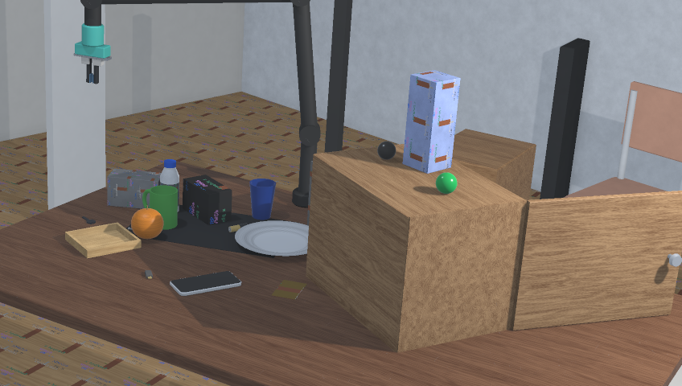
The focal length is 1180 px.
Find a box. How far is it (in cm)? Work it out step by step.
Location: (129, 187)
Edge pixels: (131, 207), (134, 170)
Size in pixels = √((134 - 131)² + (207 - 170)²) = 37 px
Actual size ≈ 9.0 cm
Distance = focal length × actual size / size in pixels = 1180 × 9.0 / 37 = 287.0 cm
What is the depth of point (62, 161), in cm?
485.0
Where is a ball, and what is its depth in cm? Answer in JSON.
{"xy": [446, 182], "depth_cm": 232.2}
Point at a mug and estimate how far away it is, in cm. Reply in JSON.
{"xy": [163, 203], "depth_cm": 279.0}
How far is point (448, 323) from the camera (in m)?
2.352
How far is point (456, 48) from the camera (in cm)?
599.5
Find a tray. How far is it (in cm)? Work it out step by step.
Location: (102, 240)
Edge pixels: (72, 245), (133, 234)
Size in pixels = √((133 - 72)² + (245 - 234)²) = 62 px
Actual size ≈ 14.4 cm
Distance = focal length × actual size / size in pixels = 1180 × 14.4 / 62 = 274.1 cm
